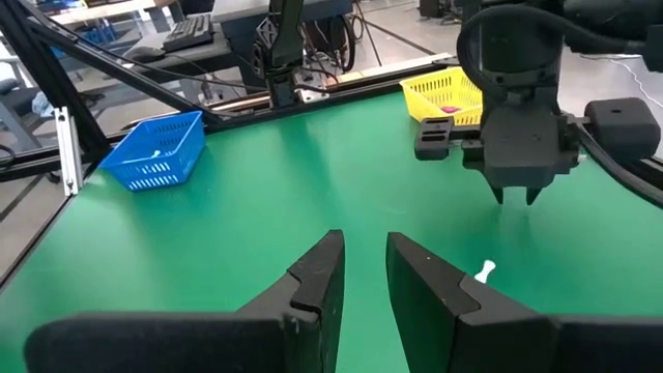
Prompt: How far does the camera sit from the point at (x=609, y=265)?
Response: approx. 28 cm

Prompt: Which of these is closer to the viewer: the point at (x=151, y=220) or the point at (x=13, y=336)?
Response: the point at (x=13, y=336)

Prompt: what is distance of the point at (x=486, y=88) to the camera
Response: approx. 28 cm

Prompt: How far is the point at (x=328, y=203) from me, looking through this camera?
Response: approx. 41 cm

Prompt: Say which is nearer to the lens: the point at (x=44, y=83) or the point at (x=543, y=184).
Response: the point at (x=543, y=184)

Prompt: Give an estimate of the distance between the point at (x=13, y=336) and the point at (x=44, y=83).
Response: approx. 41 cm

